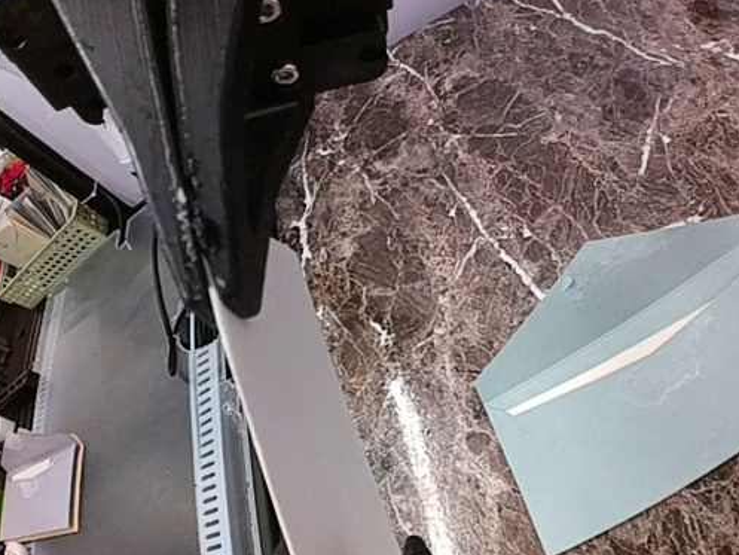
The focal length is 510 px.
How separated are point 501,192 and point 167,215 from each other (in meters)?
0.36

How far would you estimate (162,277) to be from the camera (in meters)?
0.61

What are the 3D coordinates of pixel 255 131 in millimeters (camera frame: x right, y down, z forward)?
(-27, -35, 116)

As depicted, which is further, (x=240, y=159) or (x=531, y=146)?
(x=531, y=146)

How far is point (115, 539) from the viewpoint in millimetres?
433

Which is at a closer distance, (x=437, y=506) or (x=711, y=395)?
(x=711, y=395)

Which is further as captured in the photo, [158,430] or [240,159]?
[158,430]

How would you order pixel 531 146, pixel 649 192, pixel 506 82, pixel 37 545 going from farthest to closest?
pixel 37 545, pixel 506 82, pixel 531 146, pixel 649 192

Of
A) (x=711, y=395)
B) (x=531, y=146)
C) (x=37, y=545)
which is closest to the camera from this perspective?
(x=711, y=395)

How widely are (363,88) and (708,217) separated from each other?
41.7 centimetres

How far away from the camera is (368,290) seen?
42.7cm

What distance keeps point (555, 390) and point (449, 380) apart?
0.08 metres

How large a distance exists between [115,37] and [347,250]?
384 mm

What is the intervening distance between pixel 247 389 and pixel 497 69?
0.48 m

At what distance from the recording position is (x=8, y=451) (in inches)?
22.05

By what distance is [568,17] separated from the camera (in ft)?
1.54

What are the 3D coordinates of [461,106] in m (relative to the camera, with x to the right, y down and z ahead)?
(0.092, -0.169, 0.481)

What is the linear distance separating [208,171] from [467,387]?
28.9 centimetres

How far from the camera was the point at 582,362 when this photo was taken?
29.8 cm

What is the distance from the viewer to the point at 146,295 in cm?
61.0

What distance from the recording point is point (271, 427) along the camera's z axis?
8.9 cm

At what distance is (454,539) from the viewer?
28.8 cm

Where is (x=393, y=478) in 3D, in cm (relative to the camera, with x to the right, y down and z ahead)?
(1.7, 13.7, 33.0)
